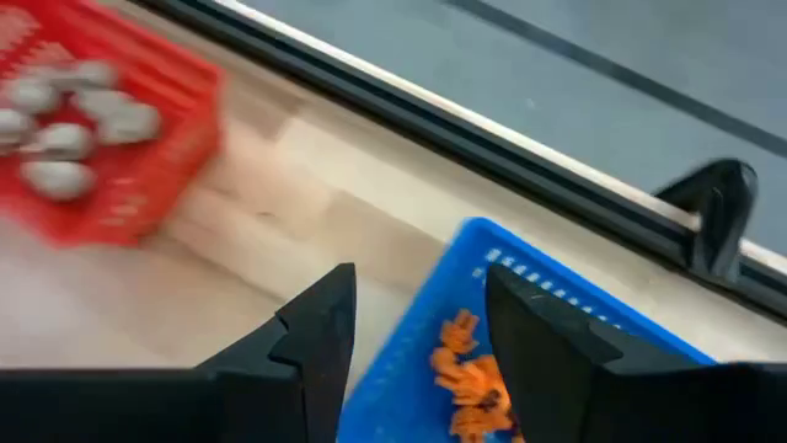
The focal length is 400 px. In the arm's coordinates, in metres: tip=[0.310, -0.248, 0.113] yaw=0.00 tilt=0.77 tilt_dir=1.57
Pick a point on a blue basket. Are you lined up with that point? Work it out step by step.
Blue basket: at (397, 411)
Going straight down, the gripper lands at: (417, 326)
Offset right in the image ≈ -0.008 m
Offset up in the image ≈ -0.035 m
Image right, in the arm's axes = (cos(yaw), sin(yaw)) = (cos(0.00), sin(0.00)) = (1.000, 0.000)
Image up, in the arm's axes = (-sin(yaw), cos(yaw)) = (0.000, 1.000)
Move = offset right × image right + offset up × image up = -0.008 × (1.000, 0.000) + (-0.035) × (0.000, 1.000) = (-0.008, -0.035) m
Target = tip + move = (0.310, -0.248) + (-0.008, -0.035) = (0.302, -0.283) m
Length of the move = √((-0.008)² + (-0.035)²) = 0.036 m
Lined up (within 0.02 m)? 0.036 ≥ 0.02, so no
